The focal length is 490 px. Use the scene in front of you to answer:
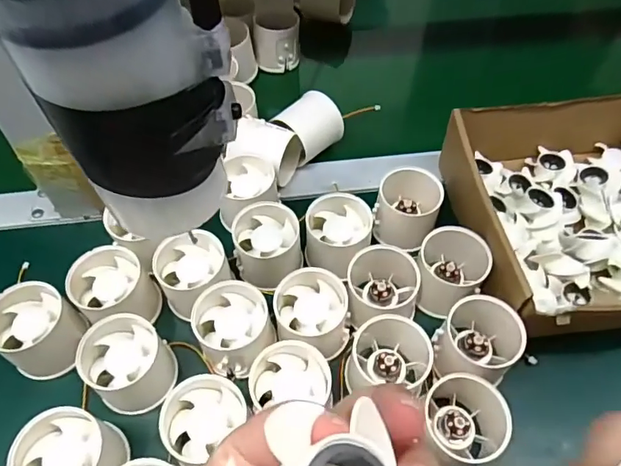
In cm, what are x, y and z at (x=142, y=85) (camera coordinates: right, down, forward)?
(-5.1, -4.5, 14.7)

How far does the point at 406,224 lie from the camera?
1.312 ft

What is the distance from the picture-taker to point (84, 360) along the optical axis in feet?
1.040

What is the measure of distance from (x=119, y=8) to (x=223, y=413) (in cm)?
24.6

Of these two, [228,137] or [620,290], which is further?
[620,290]

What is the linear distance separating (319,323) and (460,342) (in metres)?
0.101

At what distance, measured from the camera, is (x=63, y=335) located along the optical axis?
0.330 meters

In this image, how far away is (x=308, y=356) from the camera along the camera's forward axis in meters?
0.323

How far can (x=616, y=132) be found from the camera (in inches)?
18.06

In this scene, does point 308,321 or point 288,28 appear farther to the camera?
point 288,28

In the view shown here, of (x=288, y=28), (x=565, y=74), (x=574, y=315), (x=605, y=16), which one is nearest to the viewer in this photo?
(x=574, y=315)

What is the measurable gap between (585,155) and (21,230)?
0.523 metres

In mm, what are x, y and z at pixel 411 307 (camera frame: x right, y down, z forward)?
(78, 57, 374)

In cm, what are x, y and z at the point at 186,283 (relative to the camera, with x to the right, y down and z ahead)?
(-9.1, 3.7, 35.8)

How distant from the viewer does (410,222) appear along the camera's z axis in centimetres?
39.8

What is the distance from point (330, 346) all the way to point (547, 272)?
18.0 cm

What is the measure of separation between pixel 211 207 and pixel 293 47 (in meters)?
0.383

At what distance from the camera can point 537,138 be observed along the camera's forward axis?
0.450 metres

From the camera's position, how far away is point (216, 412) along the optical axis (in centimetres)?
30.2

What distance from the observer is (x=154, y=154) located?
0.593 feet

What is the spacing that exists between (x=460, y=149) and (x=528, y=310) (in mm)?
144

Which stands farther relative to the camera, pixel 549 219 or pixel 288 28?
pixel 288 28

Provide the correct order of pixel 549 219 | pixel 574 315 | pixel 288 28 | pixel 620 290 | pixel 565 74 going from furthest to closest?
pixel 565 74, pixel 288 28, pixel 549 219, pixel 620 290, pixel 574 315
